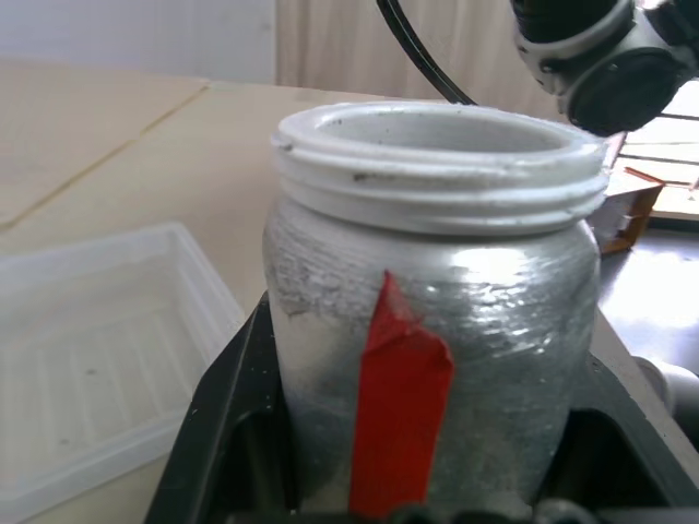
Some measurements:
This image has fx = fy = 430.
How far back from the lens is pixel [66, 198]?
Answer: 0.321 meters
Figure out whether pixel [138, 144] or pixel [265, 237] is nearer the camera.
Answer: pixel [265, 237]
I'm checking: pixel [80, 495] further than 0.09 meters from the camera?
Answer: yep
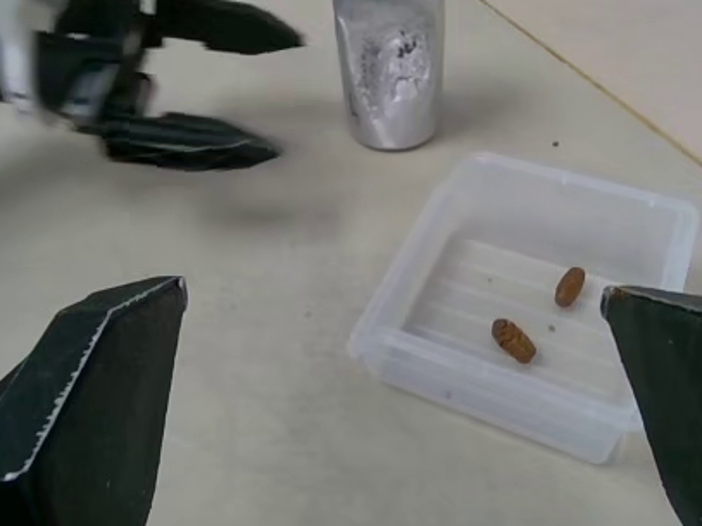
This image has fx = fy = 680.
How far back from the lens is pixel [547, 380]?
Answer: 0.262 meters
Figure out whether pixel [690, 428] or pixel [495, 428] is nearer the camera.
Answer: pixel [690, 428]
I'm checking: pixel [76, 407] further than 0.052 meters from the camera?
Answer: yep
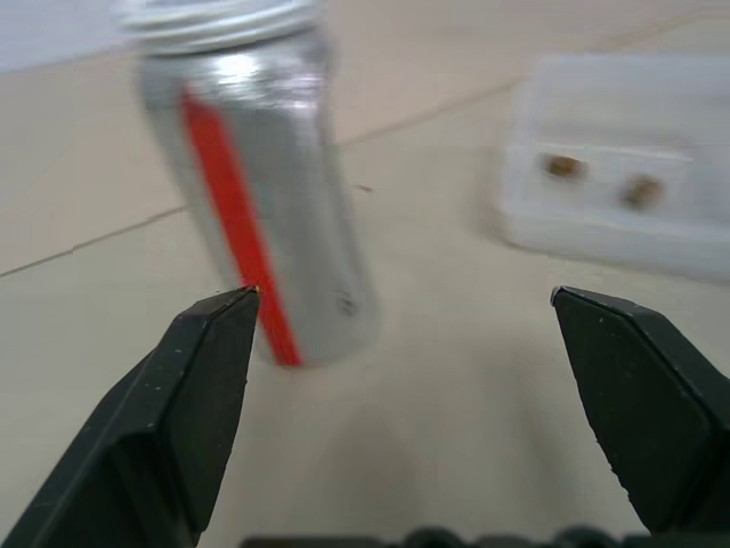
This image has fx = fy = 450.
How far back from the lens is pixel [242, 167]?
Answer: 0.113 meters
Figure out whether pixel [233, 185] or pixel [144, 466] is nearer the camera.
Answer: pixel [144, 466]
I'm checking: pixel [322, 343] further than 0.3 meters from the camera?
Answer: nope
